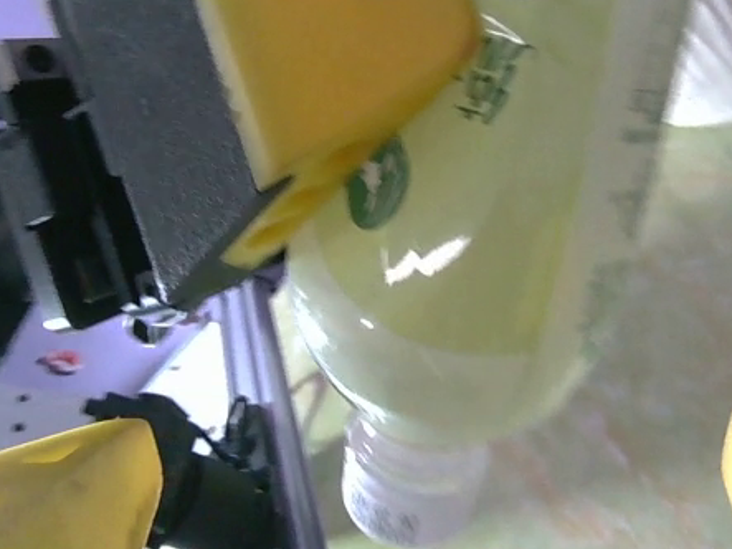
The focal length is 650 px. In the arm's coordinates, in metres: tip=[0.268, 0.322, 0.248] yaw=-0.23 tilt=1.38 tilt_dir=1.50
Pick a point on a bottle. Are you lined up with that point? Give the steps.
Bottle: pixel (450, 288)
Going straight down, the gripper lands: below the image
Offset right in the image ~ 0.009 m
Offset up in the image ~ 0.020 m
Image right, in the arm's axes = (cos(yaw), sin(yaw)) = (cos(-0.23), sin(-0.23)) = (0.974, -0.228)
Image up, in the arm's axes = (-sin(yaw), cos(yaw)) = (0.228, 0.974)
Move = offset right * image right + offset up * image up = 0.009 * (0.974, -0.228) + 0.020 * (0.228, 0.974) = (0.013, 0.017) m
Target = tip + move = (0.268, 0.322) + (0.013, 0.017) = (0.281, 0.339) m
Length of the move = sqrt(0.013**2 + 0.017**2) = 0.021 m
Lined up (within 0.02 m)? 0.021 >= 0.02, so no
